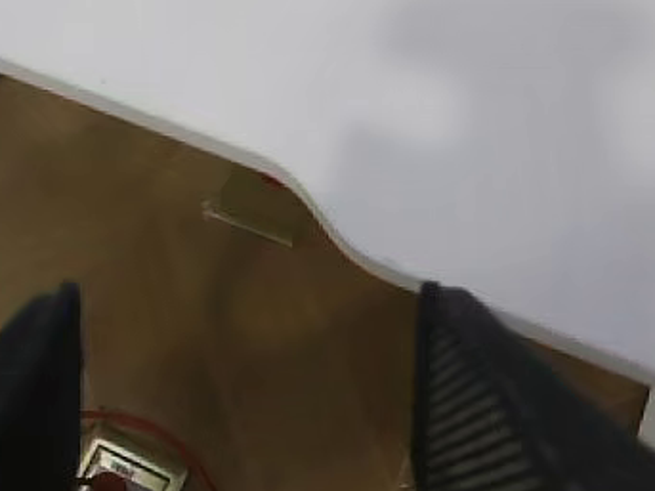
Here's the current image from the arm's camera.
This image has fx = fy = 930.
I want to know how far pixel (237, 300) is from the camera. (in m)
1.212 m
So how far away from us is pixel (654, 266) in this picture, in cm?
37.6 cm
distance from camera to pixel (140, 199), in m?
1.262 m
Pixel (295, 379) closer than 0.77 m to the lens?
no
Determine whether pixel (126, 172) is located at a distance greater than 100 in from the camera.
no
